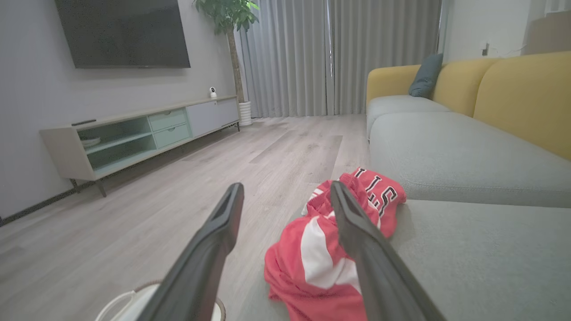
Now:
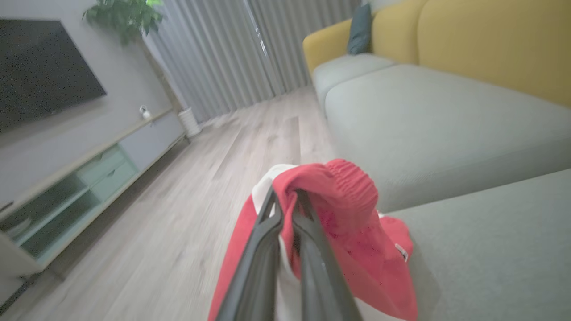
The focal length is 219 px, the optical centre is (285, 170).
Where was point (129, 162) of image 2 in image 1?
[188, 126]
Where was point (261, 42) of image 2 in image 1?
[331, 64]
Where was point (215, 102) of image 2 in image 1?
[272, 104]
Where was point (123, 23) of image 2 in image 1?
[223, 16]
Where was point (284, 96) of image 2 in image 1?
[335, 116]
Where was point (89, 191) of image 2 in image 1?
[151, 136]
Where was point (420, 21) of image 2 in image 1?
[484, 79]
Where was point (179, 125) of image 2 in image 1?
[236, 111]
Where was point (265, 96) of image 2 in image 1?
[318, 112]
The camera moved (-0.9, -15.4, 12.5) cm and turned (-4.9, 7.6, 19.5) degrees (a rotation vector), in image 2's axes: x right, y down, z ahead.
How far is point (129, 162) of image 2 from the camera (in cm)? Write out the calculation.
In image 1: (188, 126)
Lens distortion: small
Without the rotation = (188, 126) rotated by (4.9, -7.6, -19.5) degrees = (136, 146)
Shift in y = 146 - 162 = -16 px
Pixels from centre = 146 - 170 = -24 px
Depth = (focal length × move down - pixels from centre × move ahead) / shift = (219 × (-15.4) - (-24) × 12.5) / (-16) = (-3372.6 - (-300)) / (-16) = -3072.6 / (-16) = 192.0 cm
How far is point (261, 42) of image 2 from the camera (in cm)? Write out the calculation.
In image 1: (331, 64)
Lens distortion: small
Without the rotation = (331, 64) rotated by (4.9, -7.6, -19.5) degrees = (261, 36)
Shift in y = 36 - 42 = -6 px, too small to triangulate
Estimated depth ≈ 324.6 cm
